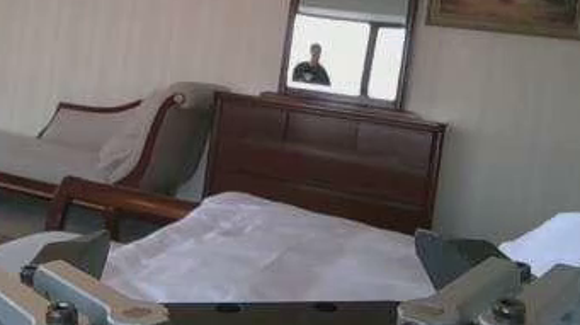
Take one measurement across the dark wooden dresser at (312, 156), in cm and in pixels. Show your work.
True size ~ 112.3 cm
Opposite edges: (211, 140), (438, 177)
Size in pixels = sqrt((438 - 211)**2 + (177 - 140)**2) = 230 px
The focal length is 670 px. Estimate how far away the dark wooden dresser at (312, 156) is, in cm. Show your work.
Depth = focal length * true size / size in pixels = 670 * 112.3 / 230 = 327.1 cm
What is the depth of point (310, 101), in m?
3.48
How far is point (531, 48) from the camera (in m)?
3.43
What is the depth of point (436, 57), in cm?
357.4
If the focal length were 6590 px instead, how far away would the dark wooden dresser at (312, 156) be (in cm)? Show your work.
Depth = focal length * true size / size in pixels = 6590 * 112.3 / 230 = 3217.6 cm
